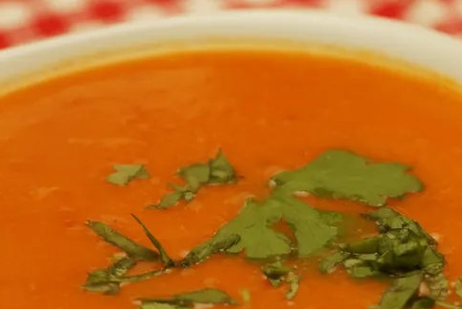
Operator: Does the spot at pixel <412, 136> or the chopped parsley at <276, 240> sit farther from the camera? Reply in plain English.
Robot: Comparing how far the spot at pixel <412, 136> and the chopped parsley at <276, 240> are from the camera, the farther is the spot at pixel <412, 136>.
Operator: Where along the depth axis is the spot at pixel <410, 114>, counting from the camera? Reply in plain English.
Robot: From where the picture was taken, the spot at pixel <410, 114> is about 40.4 centimetres away.
Operator: What's the straight distance from the chopped parsley at <276, 240> over to the herb sprig at <350, 178>? Reply in plain English.
Robot: distance from the chopped parsley at <276, 240> to the herb sprig at <350, 178> is roughly 3.4 centimetres
Operator: So is the herb sprig at <350, 178> further from the camera than 80 centimetres, would you say?
Robot: no
Operator: Distance from camera to the spot at pixel <51, 156>: does it exceed 29 centimetres?
Robot: yes
Operator: How far into the scene is the spot at pixel <100, 227>, counting from the camera? Reply in plain English.
Robot: The camera sees the spot at pixel <100, 227> at a depth of 34.9 centimetres.
Operator: I want to know how far the spot at pixel <412, 136> is from the spot at pixel <51, 156>. Reply in plain English.
Robot: Measured point to point, the spot at pixel <412, 136> and the spot at pixel <51, 156> are 9.4 centimetres apart.
